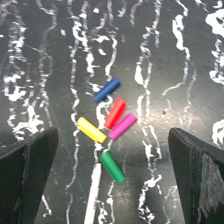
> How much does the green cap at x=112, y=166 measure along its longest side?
4.3 centimetres
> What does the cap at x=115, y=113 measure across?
1.6 centimetres
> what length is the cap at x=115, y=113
4.2 centimetres
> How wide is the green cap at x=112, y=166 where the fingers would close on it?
1.5 centimetres
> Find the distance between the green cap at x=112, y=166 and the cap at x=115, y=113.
6.6 centimetres
